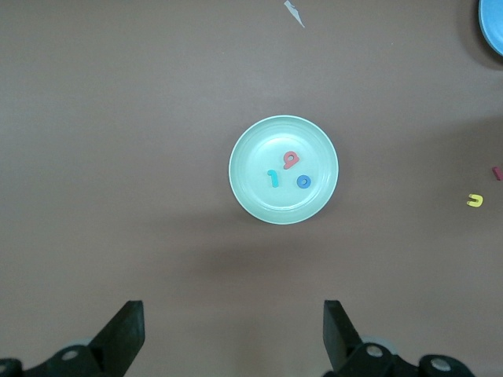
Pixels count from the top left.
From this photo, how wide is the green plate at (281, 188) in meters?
0.196
